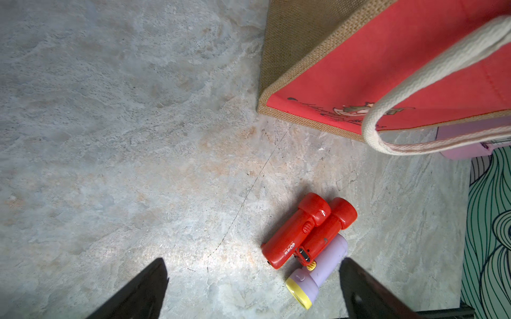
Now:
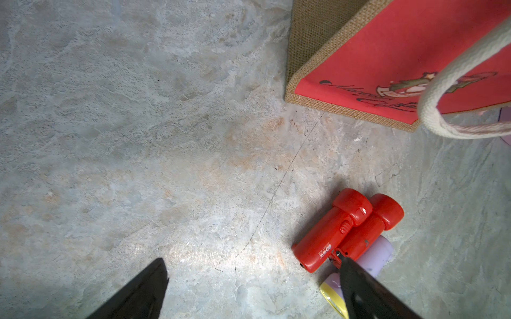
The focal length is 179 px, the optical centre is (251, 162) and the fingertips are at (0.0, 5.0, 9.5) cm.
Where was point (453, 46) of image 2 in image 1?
[384, 83]
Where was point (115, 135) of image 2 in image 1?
[87, 140]
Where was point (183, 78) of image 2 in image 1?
[160, 86]
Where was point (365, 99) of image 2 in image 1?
[327, 115]
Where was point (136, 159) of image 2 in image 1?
[109, 164]
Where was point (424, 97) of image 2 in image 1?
[364, 123]
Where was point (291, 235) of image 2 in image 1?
[260, 235]
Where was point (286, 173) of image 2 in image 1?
[257, 178]
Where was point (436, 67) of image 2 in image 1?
[373, 99]
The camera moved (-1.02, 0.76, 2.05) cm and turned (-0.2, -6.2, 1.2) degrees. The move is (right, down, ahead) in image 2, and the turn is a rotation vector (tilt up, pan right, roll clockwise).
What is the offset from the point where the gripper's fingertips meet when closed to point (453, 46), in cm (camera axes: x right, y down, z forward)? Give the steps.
In image 1: (384, 83)
Lens distortion: small
Corrected for the turn = (384, 83) rotated by (0.2, 6.2, -1.2) degrees = (415, 72)
Parallax in x = 415 − 453 = -38 px
Pixels from centre = 415 − 251 = 164 px
Depth = (focal length × move right − pixels from centre × move ahead) / parallax = (179 × (-1.02) − 164 × 2.05) / (-38) = (-182.58 − 336.2) / (-38) = -518.78 / (-38) = 13.7 cm
Right of the camera ≈ 15.4 cm
Down from the camera ≈ -8.3 cm
From the fingertips = (right, down, depth) − fingertips = (15.4, -8.3, 13.7) − (0.0, 5.0, 9.5) = (15.4, -13.3, 4.2) cm
Between the fingers? no
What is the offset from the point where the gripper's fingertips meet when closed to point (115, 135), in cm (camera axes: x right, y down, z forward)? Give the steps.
In image 1: (87, 140)
Lens distortion: small
Corrected for the turn = (87, 140) rotated by (0.2, 6.2, -1.2) degrees = (119, 144)
Parallax in y = 144 − 135 = 9 px, too small to triangulate
Depth by eye ≈ 20.9 cm
Right of the camera ≈ -16.0 cm
Down from the camera ≈ -2.9 cm
From the fingertips = (right, down, depth) − fingertips = (-16.0, -2.9, 20.9) − (0.0, 5.0, 9.5) = (-16.0, -7.9, 11.4) cm
Between the fingers? no
